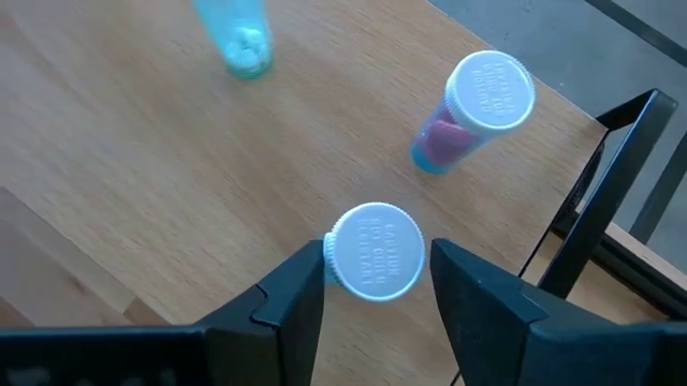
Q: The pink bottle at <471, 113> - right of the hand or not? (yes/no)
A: yes
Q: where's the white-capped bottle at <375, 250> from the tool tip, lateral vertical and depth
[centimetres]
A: left 0 cm / up 1 cm / back 1 cm
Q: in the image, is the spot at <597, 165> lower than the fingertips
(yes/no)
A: no
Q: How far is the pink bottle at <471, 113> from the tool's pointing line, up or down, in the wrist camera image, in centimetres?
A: up 4 cm
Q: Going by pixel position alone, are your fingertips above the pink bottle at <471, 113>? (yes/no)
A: no
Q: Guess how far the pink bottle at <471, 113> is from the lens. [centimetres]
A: 10 cm
